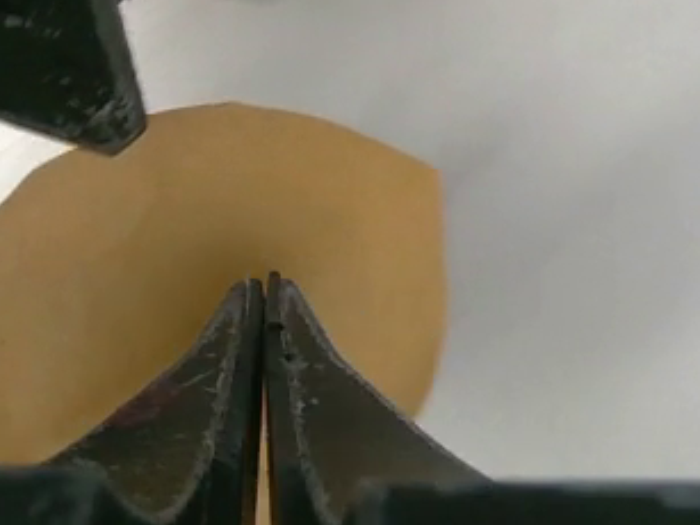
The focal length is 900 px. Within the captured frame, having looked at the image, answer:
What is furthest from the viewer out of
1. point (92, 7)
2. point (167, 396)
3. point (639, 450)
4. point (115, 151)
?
point (639, 450)

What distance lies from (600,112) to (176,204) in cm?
25.0

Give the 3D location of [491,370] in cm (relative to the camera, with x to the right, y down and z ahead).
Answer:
(5.8, 4.4, 38.2)

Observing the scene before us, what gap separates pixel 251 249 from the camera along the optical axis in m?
0.20

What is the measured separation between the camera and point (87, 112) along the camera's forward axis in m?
0.17

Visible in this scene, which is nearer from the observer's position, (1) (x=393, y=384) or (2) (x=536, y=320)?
(1) (x=393, y=384)

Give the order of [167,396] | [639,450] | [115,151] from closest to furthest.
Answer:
[167,396] < [115,151] < [639,450]

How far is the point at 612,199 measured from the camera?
0.39 m

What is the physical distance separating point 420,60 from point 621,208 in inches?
4.18

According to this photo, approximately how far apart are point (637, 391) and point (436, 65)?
0.526 ft

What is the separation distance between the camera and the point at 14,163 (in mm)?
380

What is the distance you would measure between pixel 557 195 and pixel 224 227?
225mm

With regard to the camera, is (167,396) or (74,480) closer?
(74,480)

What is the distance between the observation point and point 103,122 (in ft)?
0.56

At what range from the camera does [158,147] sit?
0.19 m

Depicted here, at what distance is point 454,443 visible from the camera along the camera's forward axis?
1.246ft

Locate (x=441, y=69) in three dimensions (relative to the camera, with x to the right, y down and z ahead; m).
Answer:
(0.039, -0.084, 0.388)

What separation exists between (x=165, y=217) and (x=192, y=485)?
0.424 ft

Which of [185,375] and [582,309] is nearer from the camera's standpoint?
[185,375]

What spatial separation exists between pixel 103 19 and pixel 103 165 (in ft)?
0.15

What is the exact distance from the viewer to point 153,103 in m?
0.38

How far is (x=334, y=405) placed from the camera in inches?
3.66

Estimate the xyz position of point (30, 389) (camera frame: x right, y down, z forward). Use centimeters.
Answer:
(-6.8, 2.7, 18.8)
